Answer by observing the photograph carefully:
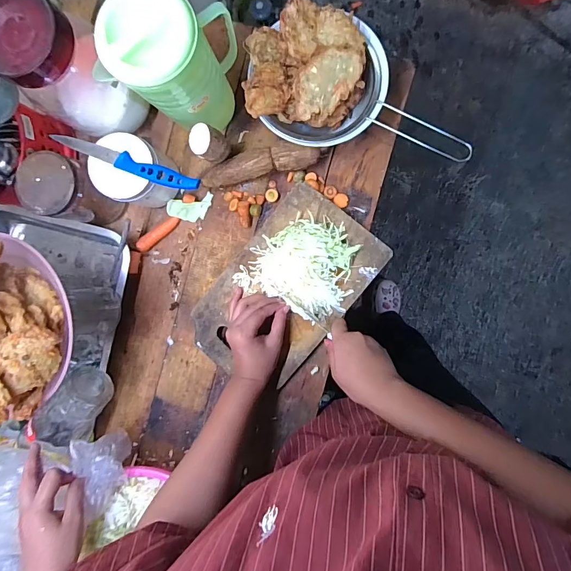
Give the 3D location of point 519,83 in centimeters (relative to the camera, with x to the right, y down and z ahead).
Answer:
(80.0, -69.3, 119.9)

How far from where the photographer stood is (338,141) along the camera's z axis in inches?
20.10

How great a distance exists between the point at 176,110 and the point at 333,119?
0.702 ft

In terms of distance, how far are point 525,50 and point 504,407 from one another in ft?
4.007

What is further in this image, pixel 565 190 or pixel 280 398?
pixel 565 190

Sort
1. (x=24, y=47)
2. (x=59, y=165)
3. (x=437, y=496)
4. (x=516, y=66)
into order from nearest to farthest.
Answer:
1. (x=437, y=496)
2. (x=24, y=47)
3. (x=59, y=165)
4. (x=516, y=66)

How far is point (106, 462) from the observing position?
0.521 m

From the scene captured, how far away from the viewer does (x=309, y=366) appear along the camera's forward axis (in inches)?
23.20

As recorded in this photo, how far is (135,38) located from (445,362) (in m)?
1.275

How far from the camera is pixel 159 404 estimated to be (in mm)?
635

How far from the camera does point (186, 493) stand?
456 mm

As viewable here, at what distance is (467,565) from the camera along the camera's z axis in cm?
22.7

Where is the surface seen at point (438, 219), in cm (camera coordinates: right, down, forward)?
(53.1, -23.4, 125.9)

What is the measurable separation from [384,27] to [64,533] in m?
1.568

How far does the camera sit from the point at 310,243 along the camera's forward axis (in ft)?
1.744

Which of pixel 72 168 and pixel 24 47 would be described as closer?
pixel 24 47

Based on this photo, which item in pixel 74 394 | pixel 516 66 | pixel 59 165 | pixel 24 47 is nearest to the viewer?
pixel 24 47

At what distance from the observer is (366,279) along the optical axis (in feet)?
1.807

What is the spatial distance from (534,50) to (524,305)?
866 mm

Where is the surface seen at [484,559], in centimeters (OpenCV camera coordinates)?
(11.7, 15.8, 22.7)

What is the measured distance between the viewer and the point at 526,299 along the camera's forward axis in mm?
1258

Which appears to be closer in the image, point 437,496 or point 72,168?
point 437,496

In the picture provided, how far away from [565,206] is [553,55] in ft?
1.681
